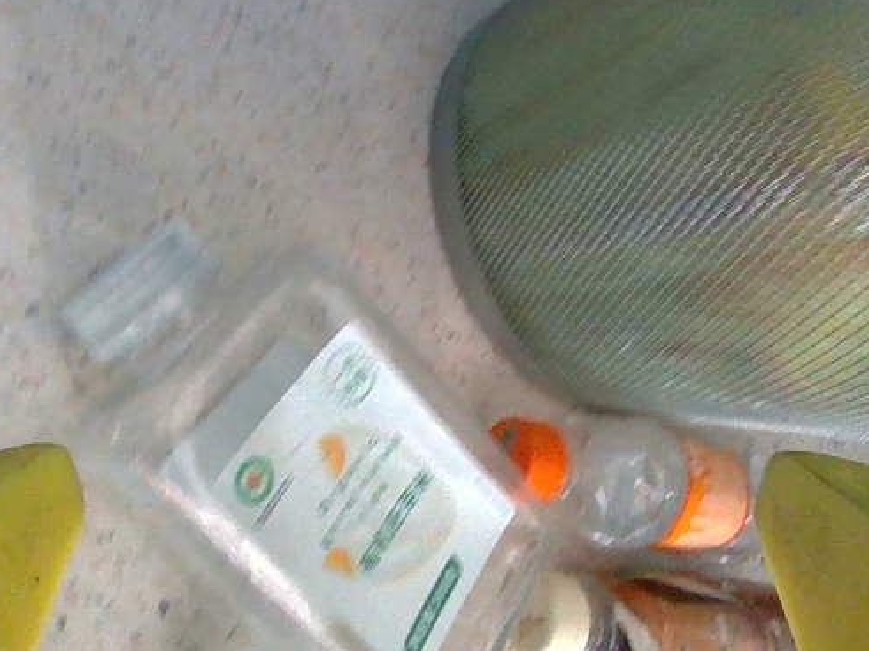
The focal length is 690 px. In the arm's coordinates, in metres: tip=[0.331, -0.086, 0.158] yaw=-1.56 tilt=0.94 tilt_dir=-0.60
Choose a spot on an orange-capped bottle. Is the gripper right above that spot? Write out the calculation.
Orange-capped bottle: at (638, 483)
Spot straight below the gripper: (141, 443)
Gap right in the picture ≈ 0.180 m
Gap up in the picture ≈ -0.018 m
Picture right, in the arm's axes = (cos(yaw), sin(yaw)) = (cos(-1.56), sin(-1.56)) = (0.011, -1.000)
Picture up, in the arm's axes = (-sin(yaw), cos(yaw)) = (1.000, 0.011)
Move = gap right × picture right + gap up × picture up = 0.180 × (0.011, -1.000) + (-0.018) × (1.000, 0.011) = (-0.016, -0.180) m
Goal = tip + move = (0.331, -0.086) + (-0.016, -0.180) = (0.315, -0.266) m
Length of the move = √((-0.016)² + (-0.180)²) = 0.181 m
Lined up (within 0.02 m)? 0.181 ≥ 0.02, so no
